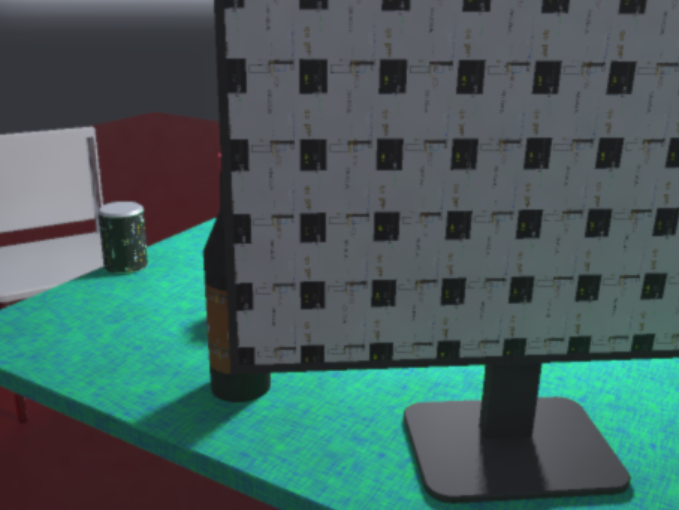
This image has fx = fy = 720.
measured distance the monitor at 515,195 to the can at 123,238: 74.2 cm.
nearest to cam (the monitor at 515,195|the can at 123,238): The monitor.
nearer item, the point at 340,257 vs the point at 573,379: The point at 340,257.
